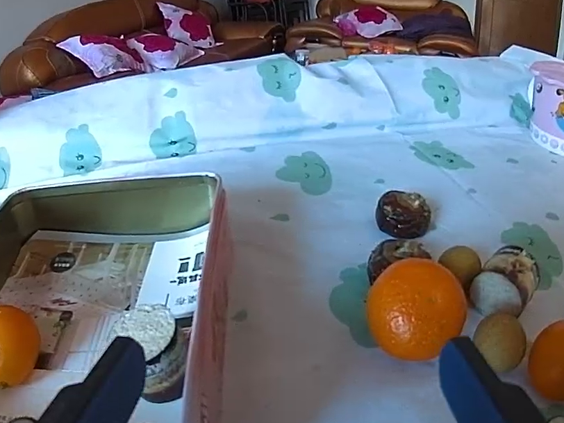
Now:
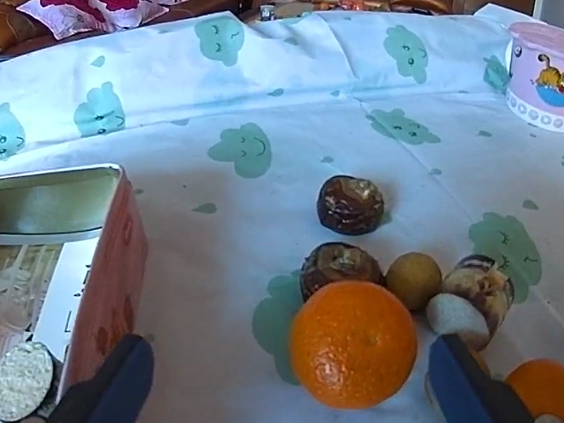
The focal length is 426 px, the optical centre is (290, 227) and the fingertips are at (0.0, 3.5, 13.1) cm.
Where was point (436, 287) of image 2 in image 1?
[478, 270]
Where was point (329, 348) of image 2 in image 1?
[402, 304]
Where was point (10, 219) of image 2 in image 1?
[103, 220]
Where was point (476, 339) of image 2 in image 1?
[512, 309]
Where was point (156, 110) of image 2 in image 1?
[225, 138]
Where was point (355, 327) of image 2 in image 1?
[421, 288]
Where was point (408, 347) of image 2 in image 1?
[460, 308]
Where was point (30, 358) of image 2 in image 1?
[150, 316]
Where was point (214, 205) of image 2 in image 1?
[287, 215]
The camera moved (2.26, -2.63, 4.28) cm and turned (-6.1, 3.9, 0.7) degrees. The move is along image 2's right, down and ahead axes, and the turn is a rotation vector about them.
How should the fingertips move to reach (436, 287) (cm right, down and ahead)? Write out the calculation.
Same point in image 1: (478, 270)
Lens distortion: large, but it has little effect on this depth
Without the rotation = (478, 270) rotated by (6.1, -3.9, -0.7) degrees = (444, 222)
Shift in y = 222 - 287 = -65 px
Pixels from centre = 222 - 227 = -5 px
Depth = (focal length × move down - pixels from centre × move ahead) / shift = (426 × (-2.63) - (-5) × 4.28) / (-65) = (-1120.38 - (-21.4)) / (-65) = -1098.98 / (-65) = 16.9 cm
Right of the camera ≈ 6.1 cm
Down from the camera ≈ 2.5 cm
From the fingertips = (right, down, depth) - fingertips = (6.1, 2.5, 16.9) - (0.0, 3.5, 13.1) = (6.1, -1.0, 3.8) cm
Between the fingers? no
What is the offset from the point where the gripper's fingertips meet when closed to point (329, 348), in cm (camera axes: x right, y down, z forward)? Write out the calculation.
Same point in image 1: (402, 304)
Lens distortion: small
Without the rotation = (402, 304) rotated by (6.1, -3.9, -0.7) degrees = (371, 256)
Shift in y = 256 - 348 = -92 px
Pixels from centre = 256 - 227 = 29 px
Depth = (focal length × move down - pixels from centre × move ahead) / shift = (426 × (-2.63) - 29 × 4.28) / (-92) = (-1120.38 - 124.12) / (-92) = -1244.5 / (-92) = 13.5 cm
Right of the camera = (x - centre x) × depth / focal length = (329 - 290) × 13.5 / 426 = 1.2 cm
Down from the camera = (y - centre y) × depth / focal length = (348 - 227) × 13.5 / 426 = 3.8 cm
From the fingertips = (right, down, depth) - fingertips = (1.2, 3.8, 13.5) - (0.0, 3.5, 13.1) = (1.2, 0.3, 0.4) cm
Between the fingers? yes
